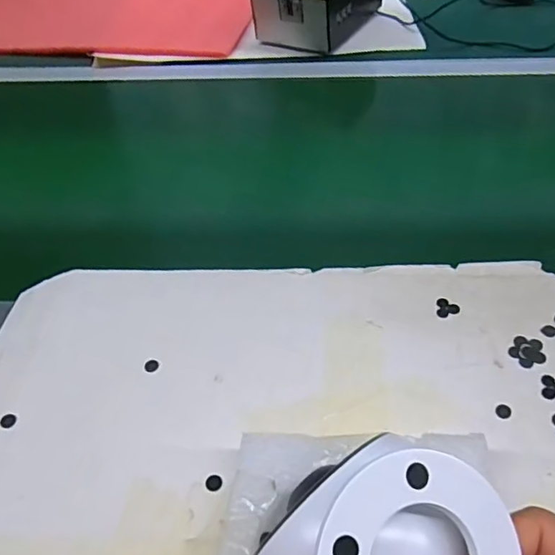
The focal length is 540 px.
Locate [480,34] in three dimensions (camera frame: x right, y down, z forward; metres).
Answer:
(0.293, -0.351, 0.756)

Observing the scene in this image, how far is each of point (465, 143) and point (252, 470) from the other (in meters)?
1.330

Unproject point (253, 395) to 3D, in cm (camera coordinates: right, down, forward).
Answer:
(-1.7, 8.5, 39.0)

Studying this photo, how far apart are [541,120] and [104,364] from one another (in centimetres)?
134.7

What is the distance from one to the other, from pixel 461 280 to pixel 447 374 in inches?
3.60

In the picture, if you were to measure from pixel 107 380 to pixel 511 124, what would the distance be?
1.335 metres

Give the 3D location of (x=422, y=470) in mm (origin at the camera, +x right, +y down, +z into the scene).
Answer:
(58, 77, 210)

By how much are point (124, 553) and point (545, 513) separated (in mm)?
236

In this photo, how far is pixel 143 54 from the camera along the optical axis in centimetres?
82.5

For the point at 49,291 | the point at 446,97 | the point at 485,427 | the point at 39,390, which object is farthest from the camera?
the point at 446,97

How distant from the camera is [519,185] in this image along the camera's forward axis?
1.456 meters

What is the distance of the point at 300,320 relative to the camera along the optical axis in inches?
16.80

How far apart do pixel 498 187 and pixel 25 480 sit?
55.91 inches

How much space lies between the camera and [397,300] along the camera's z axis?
43.4 cm

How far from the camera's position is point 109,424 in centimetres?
38.8

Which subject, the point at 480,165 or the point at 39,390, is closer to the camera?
the point at 39,390

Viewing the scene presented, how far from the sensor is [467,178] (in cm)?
147.5

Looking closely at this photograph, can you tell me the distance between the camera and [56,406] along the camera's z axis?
398 mm

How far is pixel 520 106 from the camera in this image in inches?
54.01

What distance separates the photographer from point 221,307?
438 mm

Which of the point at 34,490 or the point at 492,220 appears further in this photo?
the point at 492,220

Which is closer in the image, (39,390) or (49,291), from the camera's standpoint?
(39,390)

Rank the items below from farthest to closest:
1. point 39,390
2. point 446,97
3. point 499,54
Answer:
point 446,97, point 499,54, point 39,390
